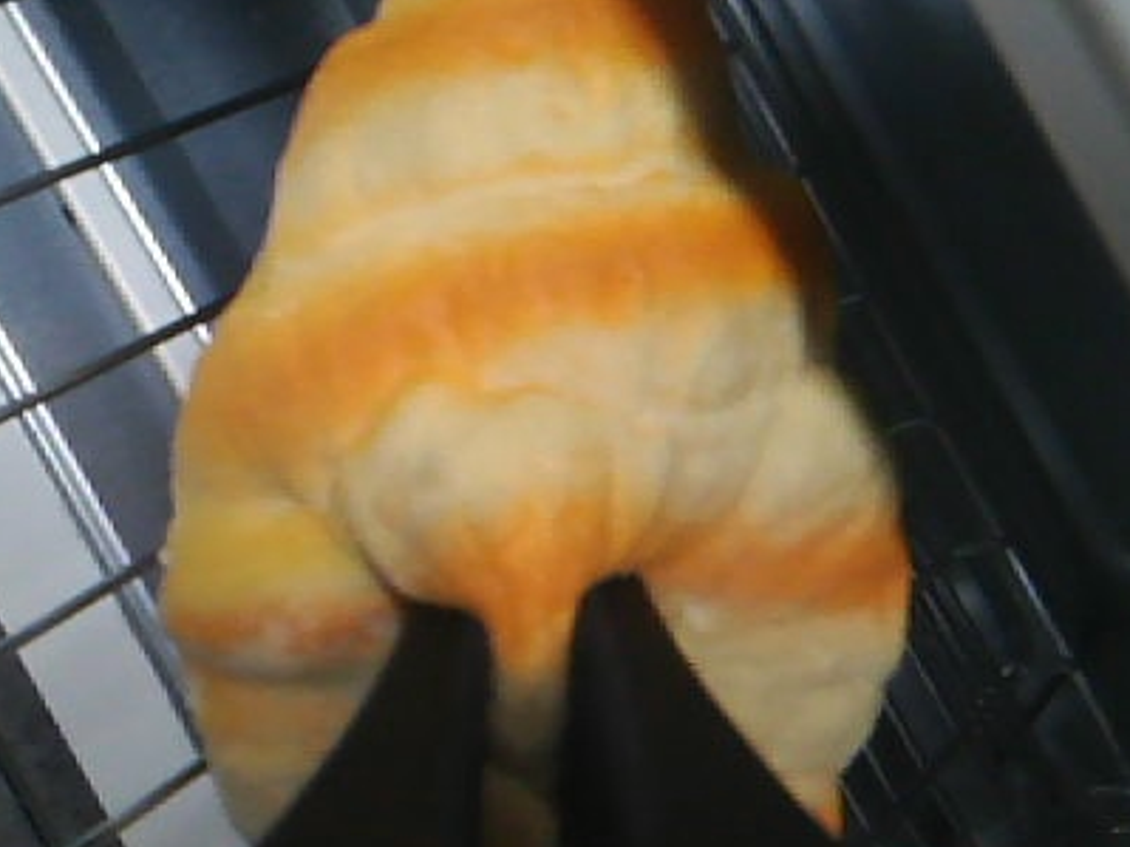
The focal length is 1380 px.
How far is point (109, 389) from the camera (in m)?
0.20
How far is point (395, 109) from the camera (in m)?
0.13
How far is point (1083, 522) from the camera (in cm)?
32.0
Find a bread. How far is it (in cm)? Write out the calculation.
Location: (514, 366)
Edge pixels: (164, 616), (827, 272)
Size in the image = √((827 − 164)² + (616 − 272)²) = 747 px
Actual size ≈ 6.7 cm
Depth = focal length × actual size ÷ size in the image = 1380 × 6.7 ÷ 747 = 12.4 cm
